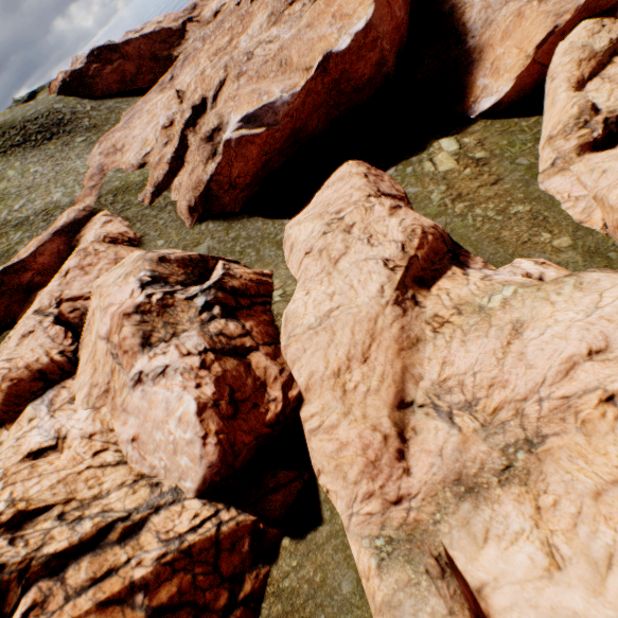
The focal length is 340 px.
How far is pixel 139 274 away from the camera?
19.5 meters

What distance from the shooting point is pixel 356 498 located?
557 inches

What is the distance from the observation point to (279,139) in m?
29.7

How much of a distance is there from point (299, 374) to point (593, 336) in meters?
11.8

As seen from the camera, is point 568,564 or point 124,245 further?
point 124,245

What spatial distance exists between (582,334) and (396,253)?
9242 millimetres

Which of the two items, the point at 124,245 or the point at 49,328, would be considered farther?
the point at 124,245

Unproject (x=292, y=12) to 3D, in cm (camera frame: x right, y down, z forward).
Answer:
(-209, -3576, 4196)

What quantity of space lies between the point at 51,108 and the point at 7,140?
7.91 m

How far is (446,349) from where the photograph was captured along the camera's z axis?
636 inches

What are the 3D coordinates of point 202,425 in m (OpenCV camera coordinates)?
(-4.45, 4.91, 13.99)

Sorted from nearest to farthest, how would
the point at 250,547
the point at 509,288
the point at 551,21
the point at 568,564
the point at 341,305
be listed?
the point at 568,564, the point at 250,547, the point at 509,288, the point at 341,305, the point at 551,21

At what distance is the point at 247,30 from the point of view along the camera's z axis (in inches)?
1839

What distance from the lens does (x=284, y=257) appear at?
84.7 ft

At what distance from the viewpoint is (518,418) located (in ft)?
41.7

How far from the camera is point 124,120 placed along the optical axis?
46900mm

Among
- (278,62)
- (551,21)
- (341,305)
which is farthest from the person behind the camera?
(278,62)

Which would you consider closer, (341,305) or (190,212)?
(341,305)

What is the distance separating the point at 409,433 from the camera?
15009 millimetres

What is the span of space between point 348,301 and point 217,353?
7503mm

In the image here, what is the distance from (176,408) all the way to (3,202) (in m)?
43.9

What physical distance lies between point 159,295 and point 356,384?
1144 cm

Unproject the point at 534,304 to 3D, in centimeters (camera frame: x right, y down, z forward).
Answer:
(928, -15, 1420)
